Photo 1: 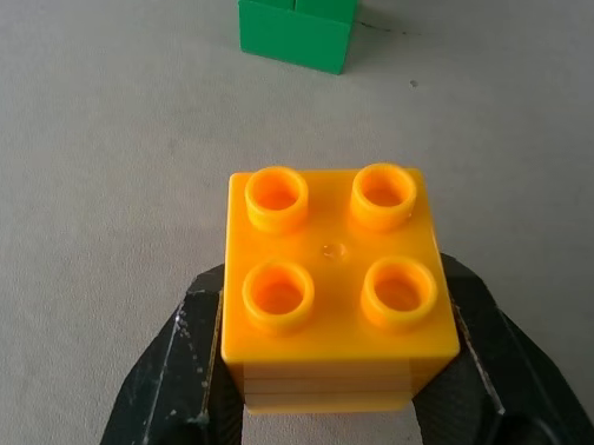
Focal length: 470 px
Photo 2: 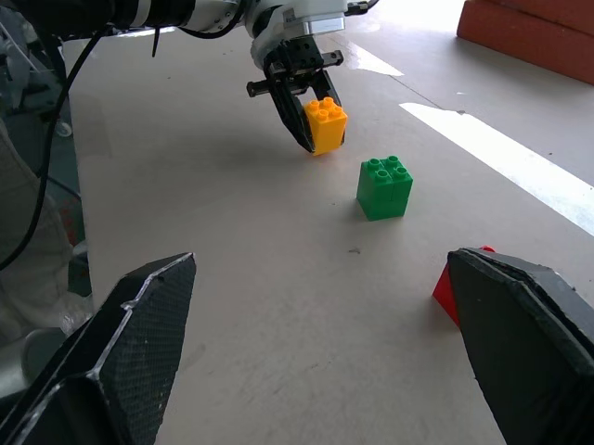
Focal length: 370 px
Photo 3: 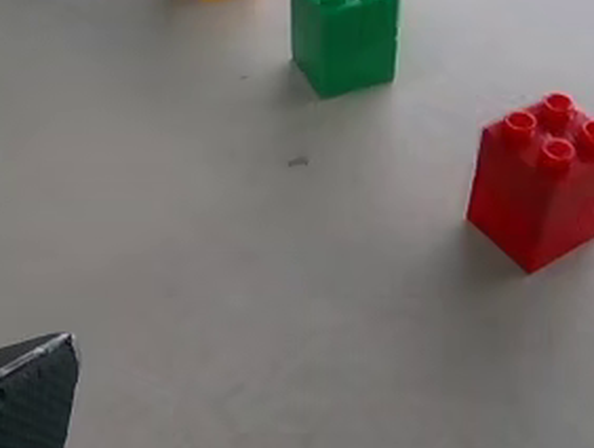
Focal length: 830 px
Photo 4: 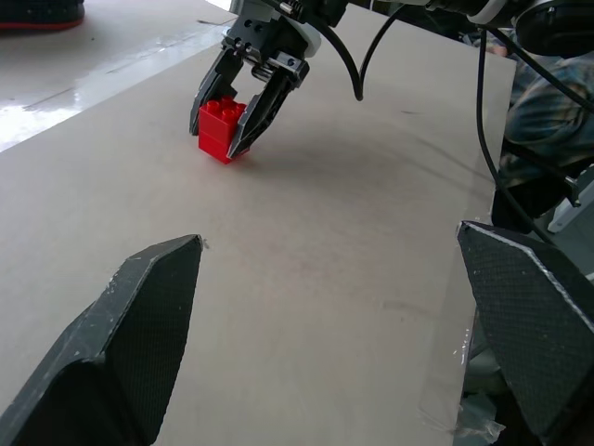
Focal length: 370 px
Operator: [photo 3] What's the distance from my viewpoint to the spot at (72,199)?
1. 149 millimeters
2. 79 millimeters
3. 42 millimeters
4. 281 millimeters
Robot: 4
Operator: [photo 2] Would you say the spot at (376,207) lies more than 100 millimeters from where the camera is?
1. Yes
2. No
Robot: 1
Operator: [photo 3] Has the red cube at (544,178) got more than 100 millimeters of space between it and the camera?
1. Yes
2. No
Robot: 1
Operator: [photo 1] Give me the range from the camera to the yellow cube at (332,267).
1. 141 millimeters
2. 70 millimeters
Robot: 2
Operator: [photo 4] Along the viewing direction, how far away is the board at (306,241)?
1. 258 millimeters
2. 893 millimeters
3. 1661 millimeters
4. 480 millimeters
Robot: 1
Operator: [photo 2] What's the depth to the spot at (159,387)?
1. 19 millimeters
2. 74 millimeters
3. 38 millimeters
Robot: 2
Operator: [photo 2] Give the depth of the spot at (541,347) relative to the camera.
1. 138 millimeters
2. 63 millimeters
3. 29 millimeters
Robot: 2
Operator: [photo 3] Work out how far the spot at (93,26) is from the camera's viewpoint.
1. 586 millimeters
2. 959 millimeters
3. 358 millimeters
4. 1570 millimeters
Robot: 3
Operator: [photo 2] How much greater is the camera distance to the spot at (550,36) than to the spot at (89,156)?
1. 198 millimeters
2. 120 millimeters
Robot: 2
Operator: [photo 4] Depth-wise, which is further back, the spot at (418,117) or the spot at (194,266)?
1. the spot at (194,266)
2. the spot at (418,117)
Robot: 2
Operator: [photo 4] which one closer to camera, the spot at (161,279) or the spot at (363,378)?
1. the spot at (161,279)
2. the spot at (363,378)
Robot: 1
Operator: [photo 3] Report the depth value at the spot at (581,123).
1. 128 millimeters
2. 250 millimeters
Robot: 2
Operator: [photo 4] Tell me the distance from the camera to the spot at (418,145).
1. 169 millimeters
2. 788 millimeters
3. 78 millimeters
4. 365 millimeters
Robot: 4
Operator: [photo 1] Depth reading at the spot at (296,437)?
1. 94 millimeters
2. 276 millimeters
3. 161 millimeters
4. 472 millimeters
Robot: 1
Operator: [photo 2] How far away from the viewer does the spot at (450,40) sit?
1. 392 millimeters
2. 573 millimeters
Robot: 2
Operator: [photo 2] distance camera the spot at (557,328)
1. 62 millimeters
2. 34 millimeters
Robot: 1
